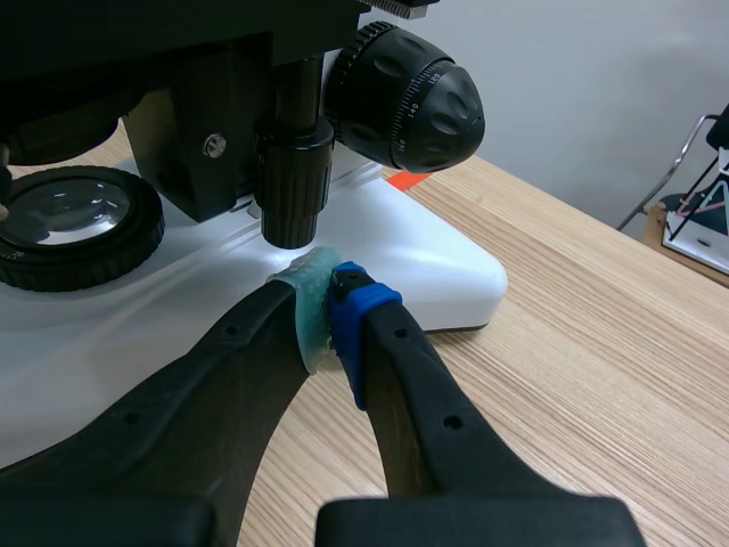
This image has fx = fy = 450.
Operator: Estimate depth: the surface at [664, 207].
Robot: I'd estimate 96.1 centimeters.
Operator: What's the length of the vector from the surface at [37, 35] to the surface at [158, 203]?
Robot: The distance is about 11.2 centimeters.
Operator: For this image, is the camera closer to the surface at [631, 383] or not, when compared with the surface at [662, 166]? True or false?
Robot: true
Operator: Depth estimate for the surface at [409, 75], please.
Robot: I'd estimate 17.1 centimeters.
